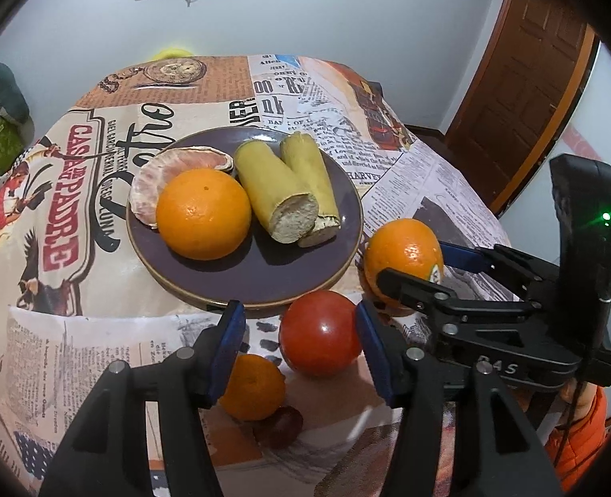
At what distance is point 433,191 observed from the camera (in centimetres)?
27.5

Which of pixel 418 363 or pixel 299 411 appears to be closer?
pixel 418 363

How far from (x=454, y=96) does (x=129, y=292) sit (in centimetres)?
233.0

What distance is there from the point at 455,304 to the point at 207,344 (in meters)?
0.114

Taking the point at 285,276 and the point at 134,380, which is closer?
the point at 134,380

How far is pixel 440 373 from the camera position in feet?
0.204

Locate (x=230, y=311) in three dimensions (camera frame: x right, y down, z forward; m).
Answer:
(-0.034, 0.029, 0.107)

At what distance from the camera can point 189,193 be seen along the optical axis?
12.7 centimetres

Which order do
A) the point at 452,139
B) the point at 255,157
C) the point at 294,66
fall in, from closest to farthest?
the point at 255,157 → the point at 294,66 → the point at 452,139

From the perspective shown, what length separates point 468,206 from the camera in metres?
0.286

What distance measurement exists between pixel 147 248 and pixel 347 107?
13.27 inches

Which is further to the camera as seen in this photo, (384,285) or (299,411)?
(384,285)

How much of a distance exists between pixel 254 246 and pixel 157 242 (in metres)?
0.070

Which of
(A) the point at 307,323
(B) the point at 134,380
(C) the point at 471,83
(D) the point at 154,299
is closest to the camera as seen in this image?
(B) the point at 134,380

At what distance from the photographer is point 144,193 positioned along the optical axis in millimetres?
145

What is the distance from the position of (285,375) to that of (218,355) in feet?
0.223

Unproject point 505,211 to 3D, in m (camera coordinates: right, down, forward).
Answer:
(1.019, -0.180, 0.942)

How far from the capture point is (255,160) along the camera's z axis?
0.559 ft

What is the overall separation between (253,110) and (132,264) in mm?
264

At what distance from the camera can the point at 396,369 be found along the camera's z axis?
6.8cm

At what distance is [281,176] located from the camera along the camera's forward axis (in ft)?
0.485

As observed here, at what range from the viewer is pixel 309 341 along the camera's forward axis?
0.355 feet

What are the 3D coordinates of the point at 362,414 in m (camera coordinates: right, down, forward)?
(0.036, 0.103, 0.125)
